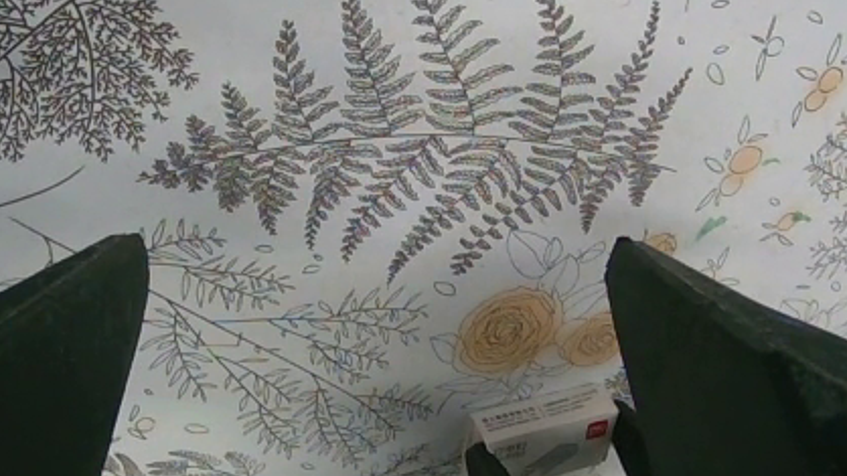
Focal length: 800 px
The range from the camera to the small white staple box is 28.6 cm.
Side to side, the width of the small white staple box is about 3.1 cm.
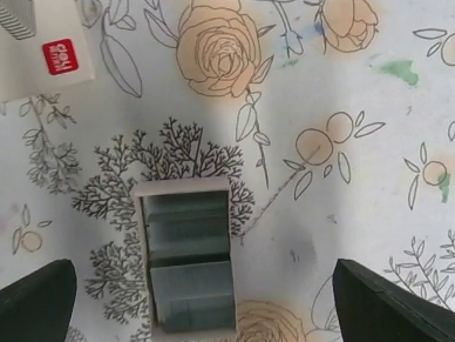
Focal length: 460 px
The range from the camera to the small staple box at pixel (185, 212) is 14.4 cm.
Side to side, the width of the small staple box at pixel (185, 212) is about 2.9 cm.
